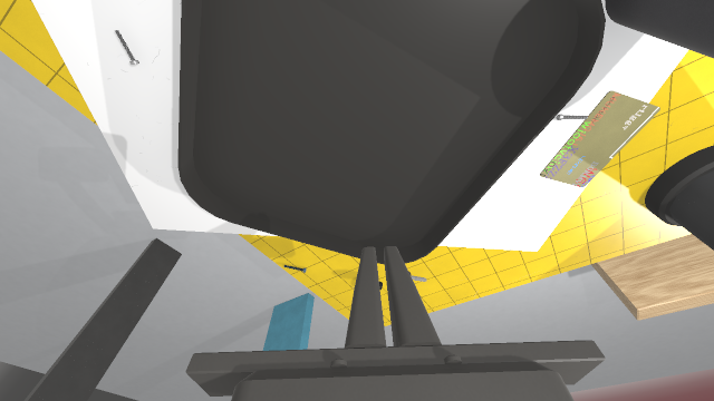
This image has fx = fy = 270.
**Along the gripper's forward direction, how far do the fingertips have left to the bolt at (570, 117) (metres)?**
Roughly 0.134 metres.

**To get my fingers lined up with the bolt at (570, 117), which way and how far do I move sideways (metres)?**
Right: 0.173 metres.

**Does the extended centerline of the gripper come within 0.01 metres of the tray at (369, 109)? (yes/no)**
No.

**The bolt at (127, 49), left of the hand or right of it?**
Left.

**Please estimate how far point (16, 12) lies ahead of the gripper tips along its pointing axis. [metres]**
Roughly 0.146 metres.

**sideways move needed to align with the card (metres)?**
Right: 0.211 metres.

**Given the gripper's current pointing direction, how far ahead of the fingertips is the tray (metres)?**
Roughly 0.138 metres.

